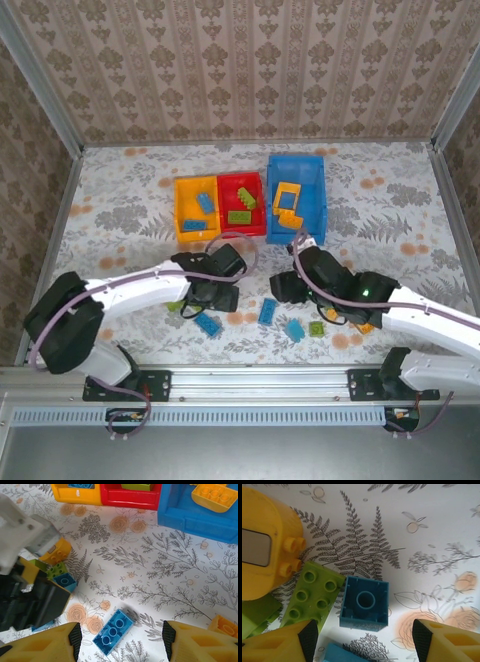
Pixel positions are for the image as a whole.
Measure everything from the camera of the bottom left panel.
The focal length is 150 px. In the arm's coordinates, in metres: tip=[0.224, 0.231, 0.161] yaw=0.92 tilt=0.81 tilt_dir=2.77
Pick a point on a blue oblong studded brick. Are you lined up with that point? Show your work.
Blue oblong studded brick: pixel (113, 630)
Where the gripper would land if lowered vertically: (147, 624)
Gap right in the image ≈ -0.049 m
Gap up in the image ≈ -0.008 m
Image right, in the arm's axes = (cos(yaw), sin(yaw)) = (cos(0.92), sin(0.92)) = (0.606, 0.796)
Image up, in the arm's axes = (-sin(yaw), cos(yaw)) = (-0.796, 0.606)
Move = gap right × image right + gap up × image up = -0.049 × (0.606, 0.796) + (-0.008) × (-0.796, 0.606) = (-0.023, -0.044) m
Target = tip + move = (0.224, 0.231) + (-0.023, -0.044) = (0.201, 0.187) m
Distance to move = √((-0.023)² + (-0.044)²) = 0.050 m
Lined up (within 0.02 m)? 0.050 ≥ 0.02, so no
